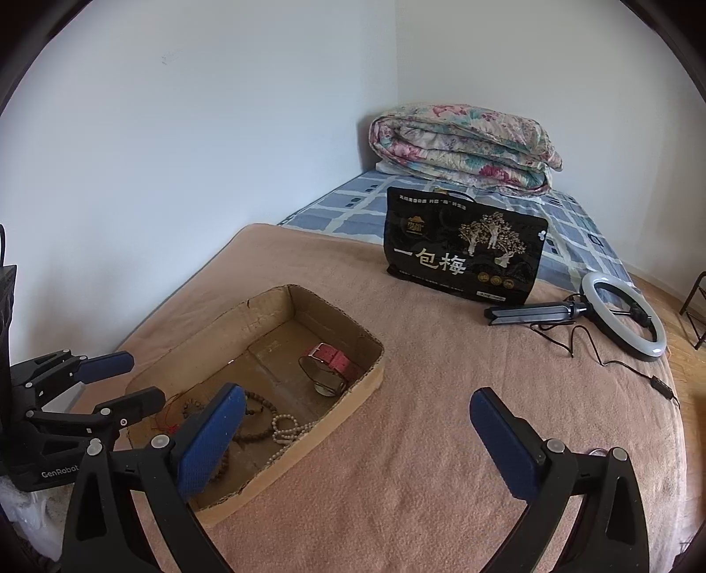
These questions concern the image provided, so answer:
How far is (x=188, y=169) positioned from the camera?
0.388m

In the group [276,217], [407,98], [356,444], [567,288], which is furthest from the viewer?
[407,98]

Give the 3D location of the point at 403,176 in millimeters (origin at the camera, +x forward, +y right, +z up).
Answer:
(968, 191, 509)

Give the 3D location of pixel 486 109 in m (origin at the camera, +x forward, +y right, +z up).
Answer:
(0.730, 0.490, 0.738)

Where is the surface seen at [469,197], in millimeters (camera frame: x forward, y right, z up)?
(809, 387, 368)

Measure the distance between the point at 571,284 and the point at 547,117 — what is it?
1.118m

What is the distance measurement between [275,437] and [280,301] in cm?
17.3

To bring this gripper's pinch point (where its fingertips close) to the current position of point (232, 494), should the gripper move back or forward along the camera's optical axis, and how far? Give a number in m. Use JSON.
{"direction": "forward", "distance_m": 0.021}

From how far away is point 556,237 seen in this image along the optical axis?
60.8 centimetres

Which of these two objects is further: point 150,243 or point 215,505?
point 150,243

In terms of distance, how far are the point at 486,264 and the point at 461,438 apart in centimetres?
23.7

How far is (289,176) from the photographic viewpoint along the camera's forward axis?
26.13 inches

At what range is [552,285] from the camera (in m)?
0.422

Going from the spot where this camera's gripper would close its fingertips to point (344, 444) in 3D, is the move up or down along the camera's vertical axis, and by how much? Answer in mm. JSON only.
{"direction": "down", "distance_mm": 101}

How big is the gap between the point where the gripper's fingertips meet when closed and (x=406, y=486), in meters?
0.159

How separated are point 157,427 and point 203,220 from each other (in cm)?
39.9

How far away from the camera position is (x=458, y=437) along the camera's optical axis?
240 mm

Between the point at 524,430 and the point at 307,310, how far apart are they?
0.300 m

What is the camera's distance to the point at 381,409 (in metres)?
0.273

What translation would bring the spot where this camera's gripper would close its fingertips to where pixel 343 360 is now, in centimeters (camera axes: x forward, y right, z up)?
(12.3, -1.2, -1.5)

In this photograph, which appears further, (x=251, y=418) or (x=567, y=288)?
(x=567, y=288)

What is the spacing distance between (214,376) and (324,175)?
72.0cm

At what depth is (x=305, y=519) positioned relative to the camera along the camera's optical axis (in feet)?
0.607

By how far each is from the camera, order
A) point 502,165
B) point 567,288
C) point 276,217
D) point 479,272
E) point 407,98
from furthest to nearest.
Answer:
point 407,98
point 502,165
point 276,217
point 567,288
point 479,272

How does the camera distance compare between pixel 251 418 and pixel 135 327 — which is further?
pixel 135 327

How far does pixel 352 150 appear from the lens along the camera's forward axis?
91.4cm

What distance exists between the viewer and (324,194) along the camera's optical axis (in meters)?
0.847
